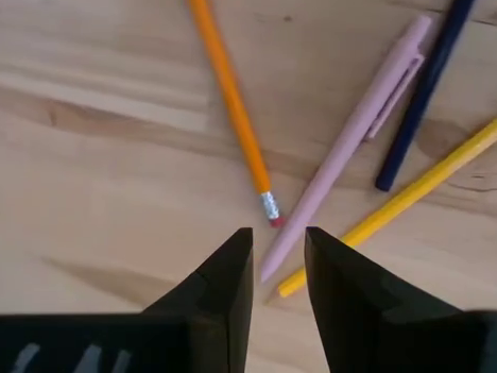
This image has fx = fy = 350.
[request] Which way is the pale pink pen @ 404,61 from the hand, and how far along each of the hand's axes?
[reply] 5.1 cm to the right / 5.3 cm up / 5.0 cm forward
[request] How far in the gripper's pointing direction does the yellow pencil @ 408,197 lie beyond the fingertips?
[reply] about 4.8 cm
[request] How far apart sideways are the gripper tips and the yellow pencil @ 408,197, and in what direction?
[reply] 6.1 cm to the right
